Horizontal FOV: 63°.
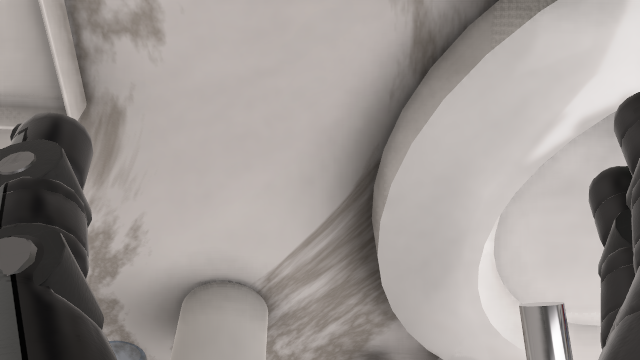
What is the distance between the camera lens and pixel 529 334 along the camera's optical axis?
0.280m

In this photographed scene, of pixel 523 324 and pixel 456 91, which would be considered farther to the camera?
pixel 456 91

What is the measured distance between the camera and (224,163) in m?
0.388

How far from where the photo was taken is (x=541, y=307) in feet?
0.906

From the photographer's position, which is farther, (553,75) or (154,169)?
(154,169)

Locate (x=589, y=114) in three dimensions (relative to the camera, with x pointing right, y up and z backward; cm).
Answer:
(15.2, 3.7, -29.7)

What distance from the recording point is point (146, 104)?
1.166ft

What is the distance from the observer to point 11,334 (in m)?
0.077

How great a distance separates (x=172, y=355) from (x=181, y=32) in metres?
0.260

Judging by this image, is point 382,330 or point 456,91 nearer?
point 456,91

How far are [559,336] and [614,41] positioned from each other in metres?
0.157

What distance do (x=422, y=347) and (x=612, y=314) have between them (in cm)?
46.4

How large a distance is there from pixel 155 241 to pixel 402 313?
0.213 meters

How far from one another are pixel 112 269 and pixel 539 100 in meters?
0.365

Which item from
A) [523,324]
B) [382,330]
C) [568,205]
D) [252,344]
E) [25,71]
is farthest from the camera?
[382,330]

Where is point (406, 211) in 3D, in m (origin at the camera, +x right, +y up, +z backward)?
(0.059, -0.021, -0.357)

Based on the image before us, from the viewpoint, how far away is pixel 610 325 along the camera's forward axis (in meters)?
0.106

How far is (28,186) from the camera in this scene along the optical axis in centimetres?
10.9

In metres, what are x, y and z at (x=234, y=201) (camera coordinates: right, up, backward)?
(-0.067, -0.017, -0.412)

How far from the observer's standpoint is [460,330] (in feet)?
1.383

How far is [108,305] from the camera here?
0.487 metres

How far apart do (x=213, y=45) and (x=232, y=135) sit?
6.8cm

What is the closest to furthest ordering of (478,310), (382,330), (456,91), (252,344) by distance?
(456,91), (478,310), (252,344), (382,330)
